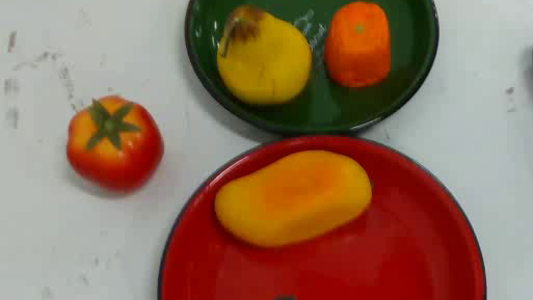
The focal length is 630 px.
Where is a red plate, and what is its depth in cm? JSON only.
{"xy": [394, 298], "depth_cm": 50.4}
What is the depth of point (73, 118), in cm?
48.5
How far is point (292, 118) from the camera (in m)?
0.55
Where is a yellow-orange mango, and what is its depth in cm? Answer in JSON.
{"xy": [293, 197], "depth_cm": 47.2}
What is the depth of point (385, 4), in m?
0.59
